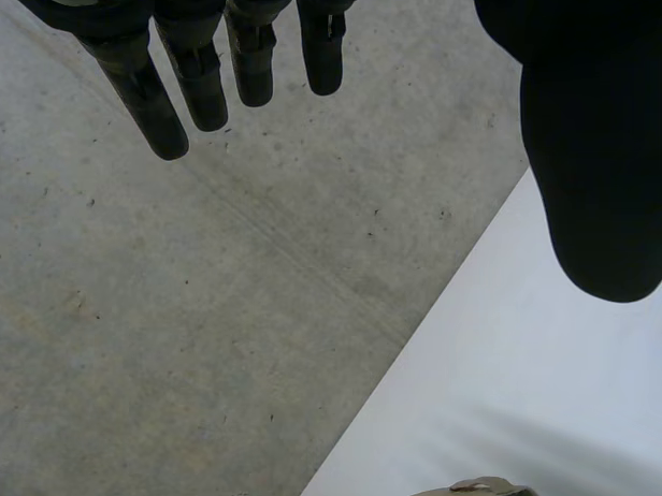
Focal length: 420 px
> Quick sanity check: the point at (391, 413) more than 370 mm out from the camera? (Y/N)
Y
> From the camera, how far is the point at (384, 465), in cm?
about 46.1 cm
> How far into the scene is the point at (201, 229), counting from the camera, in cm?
about 62.0 cm
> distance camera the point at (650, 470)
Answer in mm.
about 228 mm
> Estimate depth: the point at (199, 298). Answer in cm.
about 60.4 cm
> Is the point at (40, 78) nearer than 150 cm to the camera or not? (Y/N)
Y
